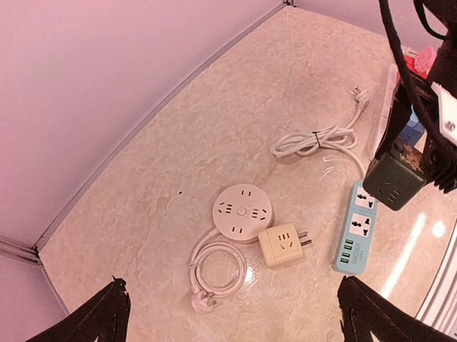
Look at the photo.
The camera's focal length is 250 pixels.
The teal power strip would linger in the frame longest under a pan in which direction, right or left?
Answer: right
Nudge the teal power strip a little rightward in the picture: are the beige cube adapter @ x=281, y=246 and the teal power strip then closer together or further apart?
Answer: further apart
To get the beige cube adapter closer to the gripper, should someone slide it right or left in the camera image?
Answer: left
